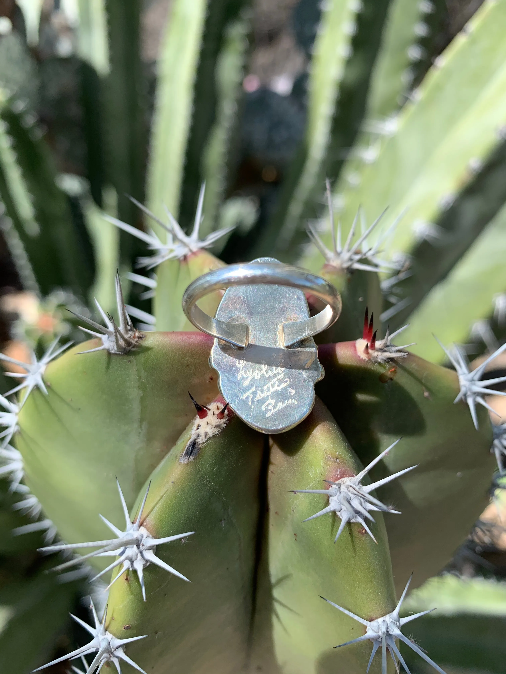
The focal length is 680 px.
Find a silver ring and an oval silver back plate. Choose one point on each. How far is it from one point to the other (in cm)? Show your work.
Silver ring: pixel (261, 277), depth ~ 8.6 cm
Oval silver back plate: pixel (264, 358), depth ~ 9.8 cm
Difference in the image plane ~ 1.1 cm
Depth difference = 9.8 - 8.6 = 1.2 cm
Straight-line distance = sqrt(difference in the image plane**2 + depth difference**2) = sqrt(1.1**2 + 1.2**2) = 1.6 cm
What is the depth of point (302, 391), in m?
0.10
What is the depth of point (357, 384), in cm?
10.3
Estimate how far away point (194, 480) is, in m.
0.09
